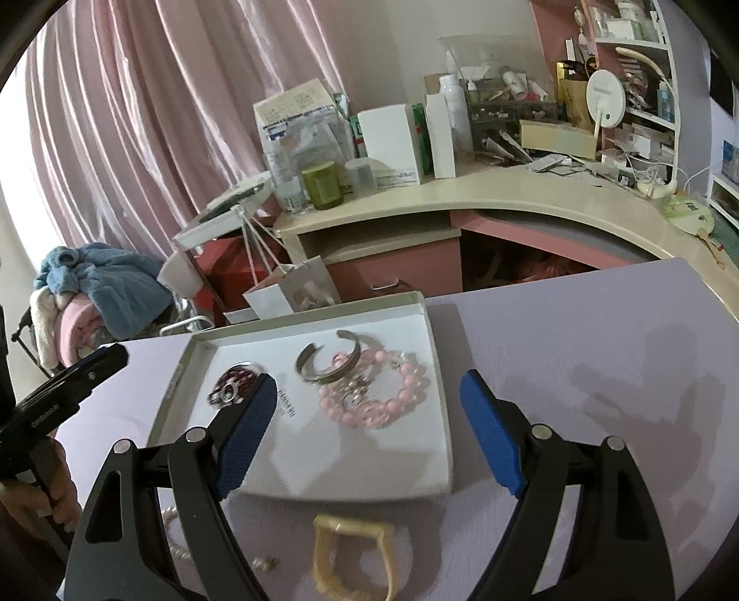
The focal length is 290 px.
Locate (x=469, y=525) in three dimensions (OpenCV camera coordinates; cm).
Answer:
(6.6, 14.8, 13.6)

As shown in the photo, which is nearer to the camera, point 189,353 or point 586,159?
point 189,353

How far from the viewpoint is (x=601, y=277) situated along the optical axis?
25.3cm

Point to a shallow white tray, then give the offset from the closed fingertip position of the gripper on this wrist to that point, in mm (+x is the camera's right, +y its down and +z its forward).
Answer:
(300, 467), offset (-56, 98, 68)

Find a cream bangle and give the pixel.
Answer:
(350, 555)

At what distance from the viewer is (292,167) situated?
0.559 m

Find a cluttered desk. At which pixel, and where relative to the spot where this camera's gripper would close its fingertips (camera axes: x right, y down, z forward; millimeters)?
(462, 194), offset (185, -248, 392)

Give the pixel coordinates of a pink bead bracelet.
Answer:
[379, 397]

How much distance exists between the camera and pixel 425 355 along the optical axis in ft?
0.819

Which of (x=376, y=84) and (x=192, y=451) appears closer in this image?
(x=192, y=451)

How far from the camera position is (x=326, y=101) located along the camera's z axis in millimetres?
581

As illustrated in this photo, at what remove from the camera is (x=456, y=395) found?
215 millimetres

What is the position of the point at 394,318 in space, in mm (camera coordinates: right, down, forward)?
(26, 18, 292)

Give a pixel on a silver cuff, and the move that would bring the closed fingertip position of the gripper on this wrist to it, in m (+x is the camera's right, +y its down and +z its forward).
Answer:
(328,364), offset (-0.041, 0.026, 0.142)

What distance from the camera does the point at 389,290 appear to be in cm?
70.6

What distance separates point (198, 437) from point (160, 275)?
2.134 ft

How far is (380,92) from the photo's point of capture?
2.348ft

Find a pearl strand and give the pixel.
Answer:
[172, 522]

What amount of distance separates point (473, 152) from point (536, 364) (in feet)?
2.164

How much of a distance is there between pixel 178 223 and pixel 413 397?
1.083m

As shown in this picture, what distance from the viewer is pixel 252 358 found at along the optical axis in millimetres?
303

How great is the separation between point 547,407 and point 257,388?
0.205 m

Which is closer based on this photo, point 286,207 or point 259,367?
point 259,367
